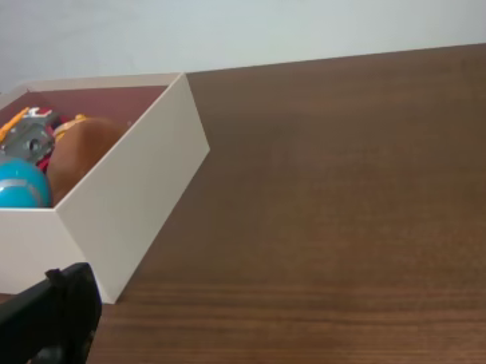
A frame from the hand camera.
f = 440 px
the brown plush toy left-right offset	left: 17.4 centimeters
fingertip plane to the brown plush toy	24.3 centimeters
